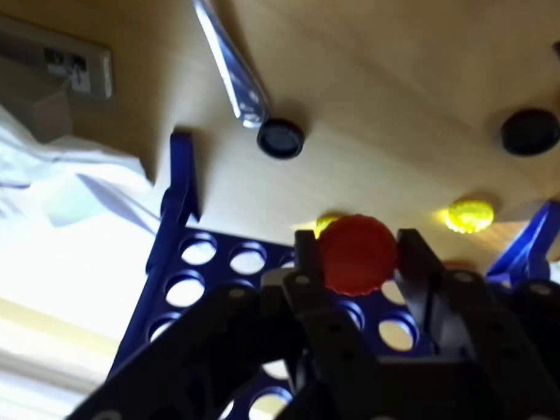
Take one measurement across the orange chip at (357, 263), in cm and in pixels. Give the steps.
True size ~ 3.1 cm
Endpoints: (353, 215), (361, 294)
Size in the image = sqrt((361 - 353)**2 + (294 - 215)**2) = 79 px
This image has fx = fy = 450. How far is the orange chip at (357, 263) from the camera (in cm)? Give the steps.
Depth = focal length * true size / size in the image = 450 * 3.1 / 79 = 17.7 cm
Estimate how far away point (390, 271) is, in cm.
17.0
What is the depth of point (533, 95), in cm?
24.7
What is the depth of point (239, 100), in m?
0.282
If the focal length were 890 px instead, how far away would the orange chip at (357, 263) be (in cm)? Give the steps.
Depth = focal length * true size / size in the image = 890 * 3.1 / 79 = 34.9 cm
